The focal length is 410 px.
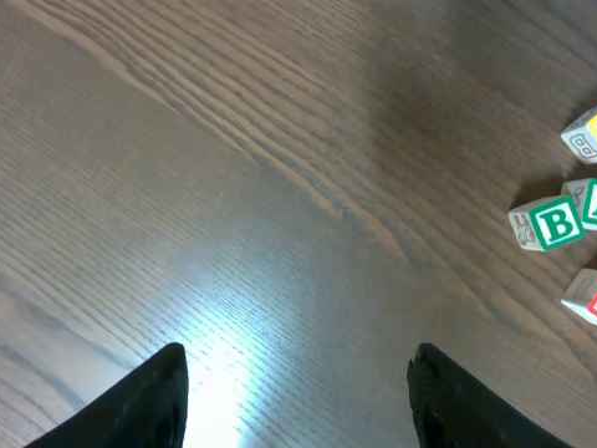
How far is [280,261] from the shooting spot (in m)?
0.308

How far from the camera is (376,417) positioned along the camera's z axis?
0.304 m

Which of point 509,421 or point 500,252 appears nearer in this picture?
point 509,421

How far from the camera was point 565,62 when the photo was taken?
29.7cm

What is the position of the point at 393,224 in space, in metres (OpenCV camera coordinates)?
(0.071, 0.001, 0.304)

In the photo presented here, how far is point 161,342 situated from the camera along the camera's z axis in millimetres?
313

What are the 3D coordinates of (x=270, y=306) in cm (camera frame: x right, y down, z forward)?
(-2.1, 6.3, 30.9)

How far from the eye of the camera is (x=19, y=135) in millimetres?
320

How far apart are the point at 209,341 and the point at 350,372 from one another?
0.110 meters

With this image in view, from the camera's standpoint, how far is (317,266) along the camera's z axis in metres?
0.307

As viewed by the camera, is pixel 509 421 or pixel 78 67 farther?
pixel 78 67

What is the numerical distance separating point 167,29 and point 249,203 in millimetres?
151

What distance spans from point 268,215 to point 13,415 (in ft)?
0.859

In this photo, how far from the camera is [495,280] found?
0.983 ft

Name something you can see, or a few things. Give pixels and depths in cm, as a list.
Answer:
- table (220, 375): 31.1 cm

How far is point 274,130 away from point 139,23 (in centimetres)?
13.7

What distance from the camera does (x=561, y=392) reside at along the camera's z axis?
0.297 metres

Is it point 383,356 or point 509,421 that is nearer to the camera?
point 509,421
